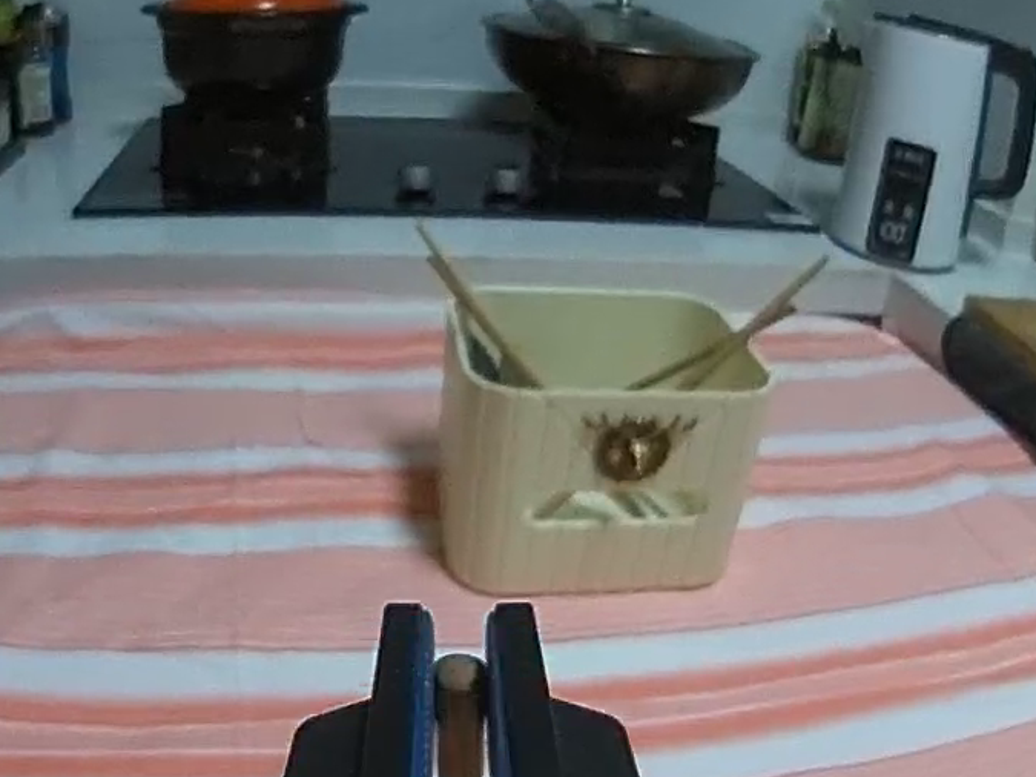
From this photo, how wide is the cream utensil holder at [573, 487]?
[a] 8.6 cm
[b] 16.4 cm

b

